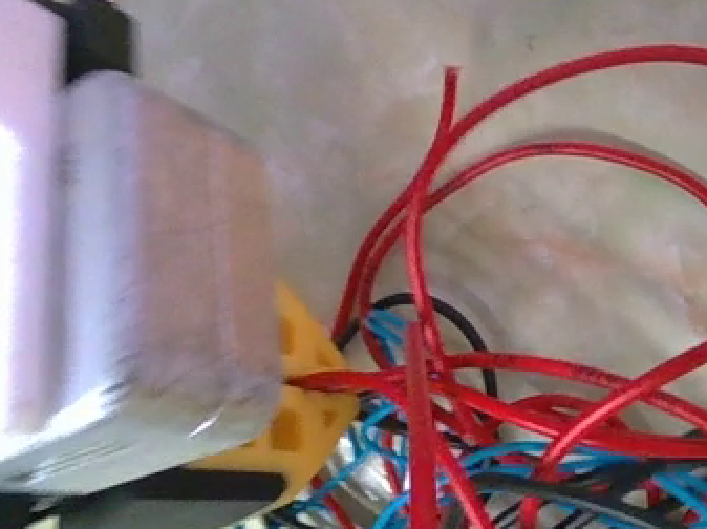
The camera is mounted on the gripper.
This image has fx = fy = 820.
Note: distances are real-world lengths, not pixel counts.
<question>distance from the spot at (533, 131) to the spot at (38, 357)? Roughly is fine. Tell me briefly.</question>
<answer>Just about 15 cm.</answer>
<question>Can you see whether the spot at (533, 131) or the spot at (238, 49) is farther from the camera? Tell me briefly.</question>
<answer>the spot at (238, 49)</answer>
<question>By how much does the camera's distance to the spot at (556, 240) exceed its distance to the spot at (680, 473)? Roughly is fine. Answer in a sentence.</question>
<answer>That's about 3 cm.</answer>
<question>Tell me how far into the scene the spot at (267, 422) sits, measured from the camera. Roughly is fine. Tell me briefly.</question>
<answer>Close to 10 cm.</answer>
